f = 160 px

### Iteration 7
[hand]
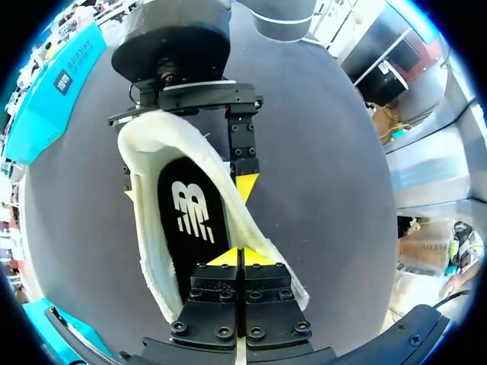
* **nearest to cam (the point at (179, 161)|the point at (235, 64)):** point at (179, 161)

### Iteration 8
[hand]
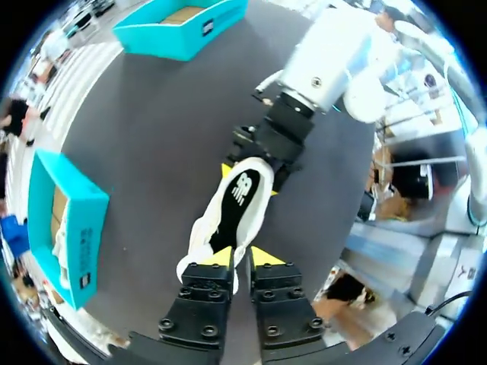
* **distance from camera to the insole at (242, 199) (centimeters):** 31
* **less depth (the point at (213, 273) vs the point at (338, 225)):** point at (213, 273)

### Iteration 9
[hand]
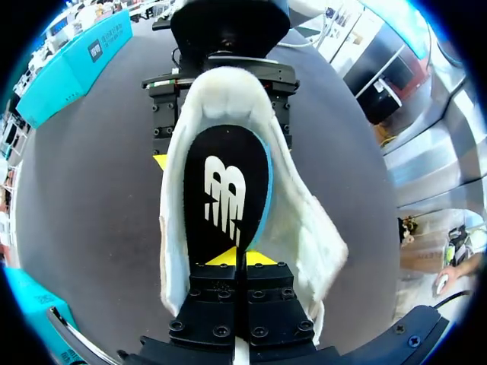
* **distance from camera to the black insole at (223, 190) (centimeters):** 10
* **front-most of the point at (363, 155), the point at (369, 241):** point at (369, 241)
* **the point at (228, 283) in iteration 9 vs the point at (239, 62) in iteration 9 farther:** point at (239, 62) in iteration 9
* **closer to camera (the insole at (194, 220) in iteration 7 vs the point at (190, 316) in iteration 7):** point at (190, 316) in iteration 7
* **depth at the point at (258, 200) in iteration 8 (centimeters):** 28
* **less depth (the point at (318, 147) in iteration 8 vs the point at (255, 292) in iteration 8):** point at (255, 292) in iteration 8
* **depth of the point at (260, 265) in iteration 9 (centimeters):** 8
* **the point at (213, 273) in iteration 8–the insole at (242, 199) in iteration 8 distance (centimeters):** 24
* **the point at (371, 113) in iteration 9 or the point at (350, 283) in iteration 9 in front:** point at (350, 283) in iteration 9
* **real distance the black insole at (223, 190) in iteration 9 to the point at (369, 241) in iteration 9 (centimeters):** 25
